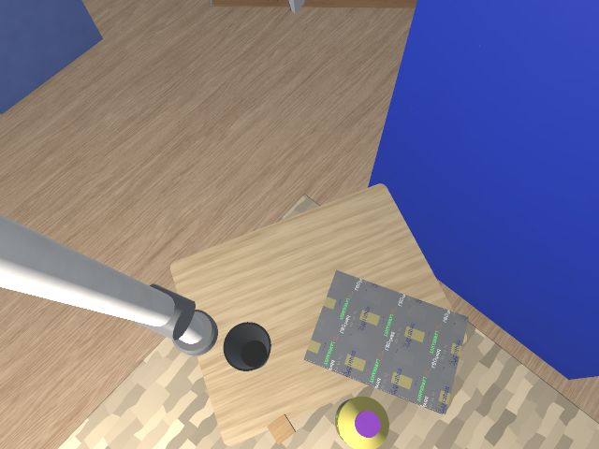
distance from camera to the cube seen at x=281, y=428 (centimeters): 65
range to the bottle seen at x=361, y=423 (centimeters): 55
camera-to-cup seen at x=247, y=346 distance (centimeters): 72
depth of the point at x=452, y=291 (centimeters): 140
